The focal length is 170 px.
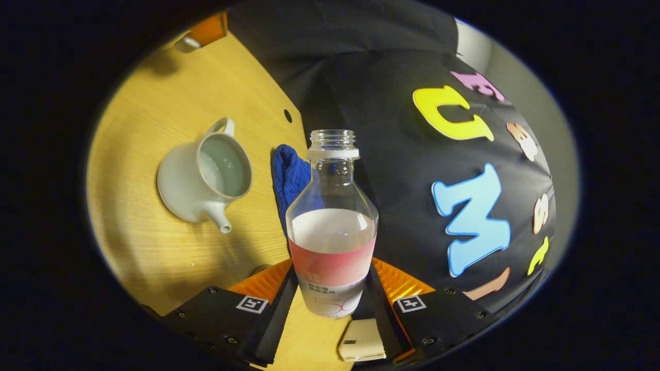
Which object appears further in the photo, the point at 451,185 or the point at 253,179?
the point at 451,185

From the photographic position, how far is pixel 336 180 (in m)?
0.094

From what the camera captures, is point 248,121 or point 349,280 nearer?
point 349,280

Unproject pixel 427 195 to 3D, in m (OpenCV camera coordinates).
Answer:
(0.295, 0.018, 0.448)

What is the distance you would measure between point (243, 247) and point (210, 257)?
5.9 cm

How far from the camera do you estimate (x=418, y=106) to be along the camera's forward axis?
50.2cm

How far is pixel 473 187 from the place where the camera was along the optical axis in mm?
395

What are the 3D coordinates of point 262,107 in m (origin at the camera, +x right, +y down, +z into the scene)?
(-0.199, -0.270, 0.388)

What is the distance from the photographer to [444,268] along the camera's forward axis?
375 millimetres

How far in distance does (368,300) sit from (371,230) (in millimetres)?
526

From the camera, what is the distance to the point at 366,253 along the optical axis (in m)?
0.091

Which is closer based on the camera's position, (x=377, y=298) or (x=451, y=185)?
(x=377, y=298)

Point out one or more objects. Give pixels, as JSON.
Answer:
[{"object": "teapot", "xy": [203, 177]}, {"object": "water bottle", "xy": [331, 226]}]

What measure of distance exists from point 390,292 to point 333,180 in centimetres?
8.6

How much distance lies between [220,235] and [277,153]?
9.09 inches

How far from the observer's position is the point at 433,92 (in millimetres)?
490

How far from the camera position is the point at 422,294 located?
0.206ft

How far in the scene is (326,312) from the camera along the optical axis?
10.6cm
